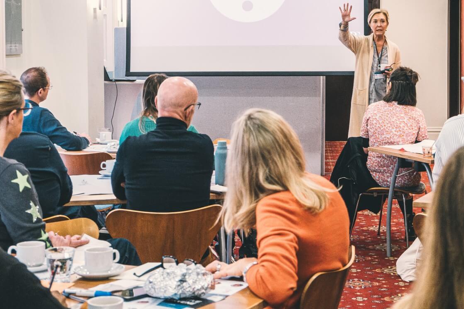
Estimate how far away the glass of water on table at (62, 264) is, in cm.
204.5
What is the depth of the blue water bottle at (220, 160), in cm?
379.1
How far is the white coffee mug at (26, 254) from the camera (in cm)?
208.8
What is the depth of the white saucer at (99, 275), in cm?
210.9
